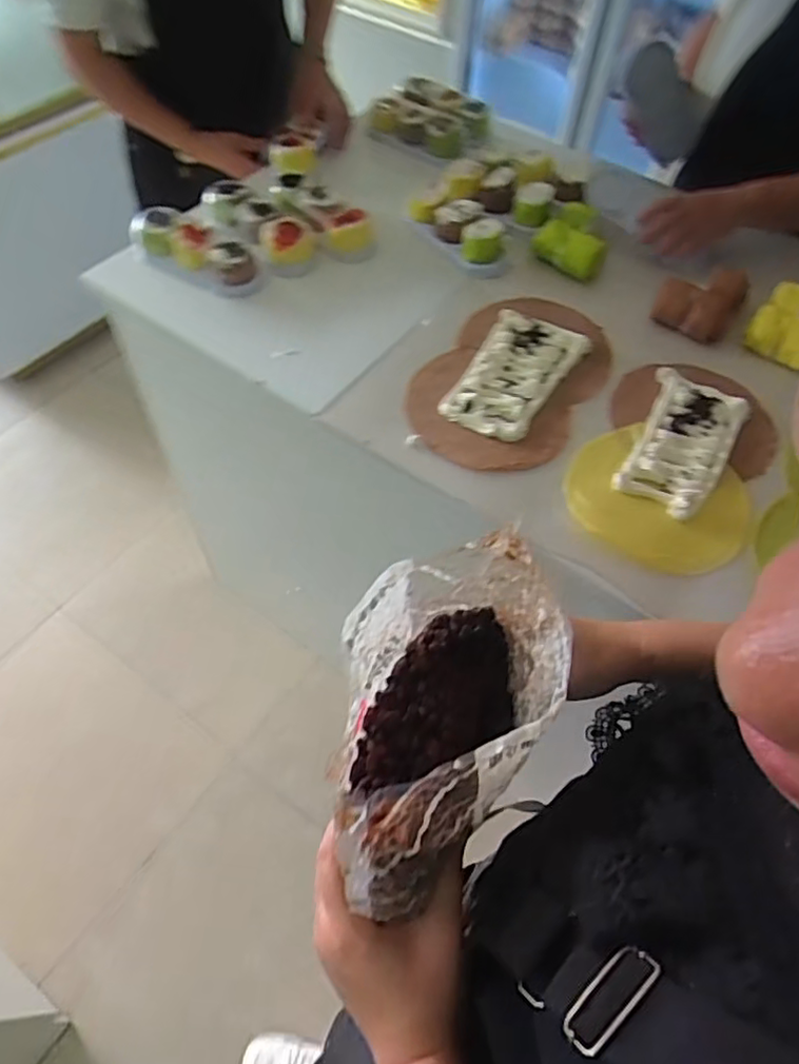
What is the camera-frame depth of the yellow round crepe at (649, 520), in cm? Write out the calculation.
Edge pixels: (571, 462), (746, 546)
Actual size across the view ~ 22.8 cm
Apparent size = sqrt((746 - 571)**2 + (546 - 462)**2) = 194 px
Focal length ~ 650 px
Depth = focal length * actual size / apparent size = 650 * 22.8 / 194 = 76.4 cm
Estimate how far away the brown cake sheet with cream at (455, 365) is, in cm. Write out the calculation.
Edge pixels: (408, 385), (605, 385)
Actual size across the view ~ 26.5 cm
Apparent size = 605 - 408 = 197 px
Depth = focal length * actual size / apparent size = 650 * 26.5 / 197 = 87.4 cm
